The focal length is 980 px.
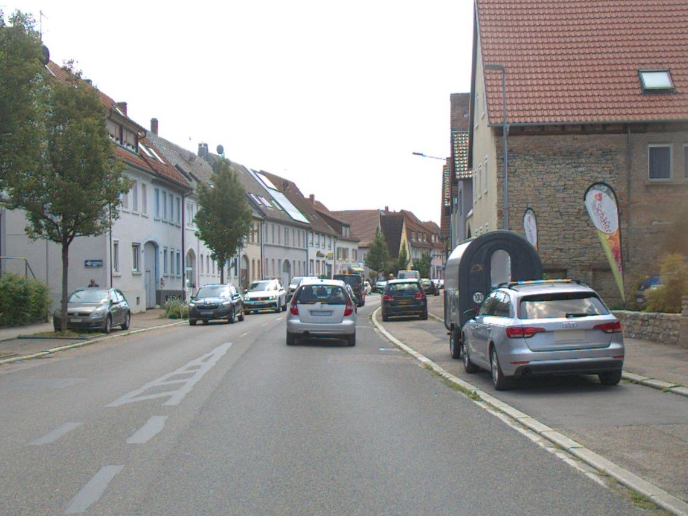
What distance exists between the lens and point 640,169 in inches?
1480

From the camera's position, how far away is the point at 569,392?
12930mm

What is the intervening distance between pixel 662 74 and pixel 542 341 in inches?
1070

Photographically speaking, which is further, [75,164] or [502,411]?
[75,164]

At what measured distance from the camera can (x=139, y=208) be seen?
48.0 m

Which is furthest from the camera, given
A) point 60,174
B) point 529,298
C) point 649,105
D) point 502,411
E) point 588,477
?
point 649,105

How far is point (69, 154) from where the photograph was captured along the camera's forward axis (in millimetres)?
28462

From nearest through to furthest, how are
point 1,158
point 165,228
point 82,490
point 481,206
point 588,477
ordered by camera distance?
point 82,490, point 588,477, point 1,158, point 481,206, point 165,228

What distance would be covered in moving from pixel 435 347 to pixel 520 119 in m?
17.6

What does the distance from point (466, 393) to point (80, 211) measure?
17.8 metres

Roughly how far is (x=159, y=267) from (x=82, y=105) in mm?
23211

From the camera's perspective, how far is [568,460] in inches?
332

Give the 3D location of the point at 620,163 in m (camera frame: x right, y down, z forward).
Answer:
(10.50, -3.43, 37.59)

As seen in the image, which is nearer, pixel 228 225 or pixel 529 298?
pixel 529 298

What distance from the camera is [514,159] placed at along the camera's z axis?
124 ft

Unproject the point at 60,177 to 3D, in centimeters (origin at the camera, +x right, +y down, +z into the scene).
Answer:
(-808, -219, 2761)

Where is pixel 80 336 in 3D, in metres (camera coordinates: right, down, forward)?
(-7.90, 2.23, 28.96)

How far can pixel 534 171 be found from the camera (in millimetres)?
37701

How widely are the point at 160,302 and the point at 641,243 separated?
26.1 metres

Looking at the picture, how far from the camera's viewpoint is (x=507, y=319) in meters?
13.5

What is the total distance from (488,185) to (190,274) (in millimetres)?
27231

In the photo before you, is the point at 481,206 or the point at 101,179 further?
the point at 481,206

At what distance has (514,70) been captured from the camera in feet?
128
